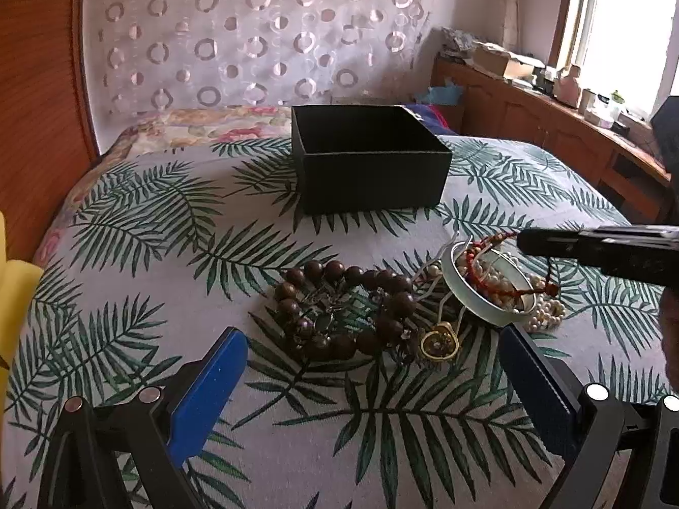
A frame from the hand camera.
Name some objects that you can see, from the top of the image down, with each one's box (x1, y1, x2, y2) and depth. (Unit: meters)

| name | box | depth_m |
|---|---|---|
| cardboard box | [472, 44, 536, 79] | 1.528 |
| pink vase | [553, 65, 582, 108] | 1.333 |
| wooden cabinet | [461, 83, 504, 137] | 1.703 |
| wooden cabinet | [497, 98, 549, 146] | 1.470 |
| black box | [292, 105, 452, 215] | 0.229 |
| wooden cabinet | [542, 115, 615, 185] | 1.126 |
| brown bead bracelet | [275, 260, 417, 361] | 0.188 |
| white pearl necklace | [527, 275, 565, 332] | 0.204 |
| gold pendant | [419, 321, 460, 362] | 0.157 |

